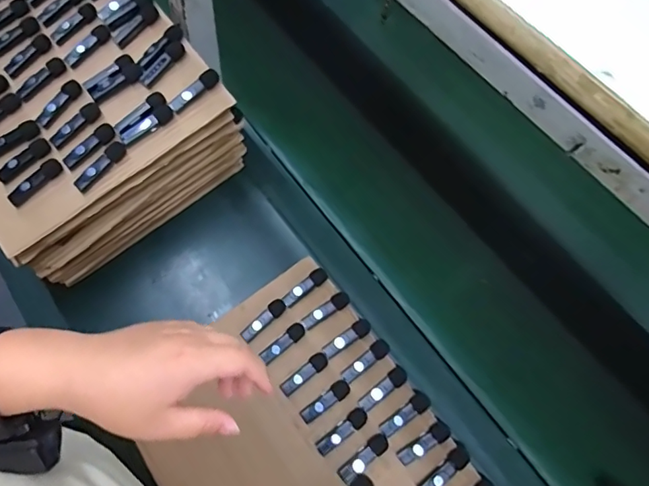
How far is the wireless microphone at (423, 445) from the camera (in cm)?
54.6
